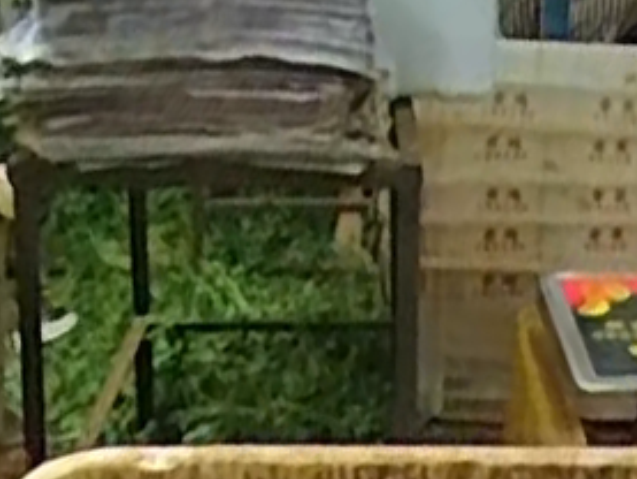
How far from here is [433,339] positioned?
108.45 inches

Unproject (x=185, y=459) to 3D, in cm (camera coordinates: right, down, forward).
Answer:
(-10.5, 17.3, 110.7)

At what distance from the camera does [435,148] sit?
275.9 cm

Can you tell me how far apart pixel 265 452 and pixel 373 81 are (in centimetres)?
75.9

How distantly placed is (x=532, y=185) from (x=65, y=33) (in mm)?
1258

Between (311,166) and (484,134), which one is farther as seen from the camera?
(484,134)

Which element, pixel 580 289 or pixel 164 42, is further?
pixel 580 289

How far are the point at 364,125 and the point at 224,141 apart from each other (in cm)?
18.8

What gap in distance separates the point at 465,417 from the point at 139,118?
1.29 m

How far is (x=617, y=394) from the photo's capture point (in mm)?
1724

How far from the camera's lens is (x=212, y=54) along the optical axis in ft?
5.57

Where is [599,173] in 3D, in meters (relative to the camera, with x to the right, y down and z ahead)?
(0.551, -0.128, 2.689)

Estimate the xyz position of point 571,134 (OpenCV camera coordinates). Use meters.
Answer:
(0.495, -0.205, 2.680)

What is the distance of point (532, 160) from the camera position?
269.9 cm

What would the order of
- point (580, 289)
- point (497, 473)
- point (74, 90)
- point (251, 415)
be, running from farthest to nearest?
point (251, 415), point (580, 289), point (74, 90), point (497, 473)

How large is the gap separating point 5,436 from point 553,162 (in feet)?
3.98

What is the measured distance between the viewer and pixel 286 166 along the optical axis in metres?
1.72

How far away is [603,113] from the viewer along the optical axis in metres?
2.68

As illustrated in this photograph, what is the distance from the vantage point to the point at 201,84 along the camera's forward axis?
1.68 metres

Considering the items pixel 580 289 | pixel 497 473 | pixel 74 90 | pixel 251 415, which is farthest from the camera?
pixel 251 415

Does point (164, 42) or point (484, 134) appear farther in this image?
point (484, 134)

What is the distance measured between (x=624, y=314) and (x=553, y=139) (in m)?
0.77

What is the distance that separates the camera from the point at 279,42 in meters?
1.70
